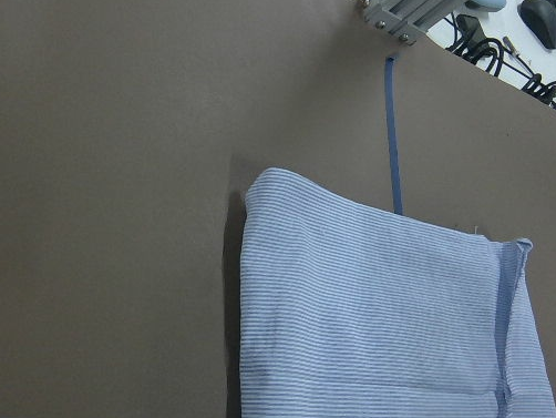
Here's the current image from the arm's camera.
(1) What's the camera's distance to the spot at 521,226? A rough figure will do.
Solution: about 54 centimeters
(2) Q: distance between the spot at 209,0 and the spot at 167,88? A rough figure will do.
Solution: about 10 centimeters
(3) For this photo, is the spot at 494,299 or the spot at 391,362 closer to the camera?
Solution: the spot at 391,362
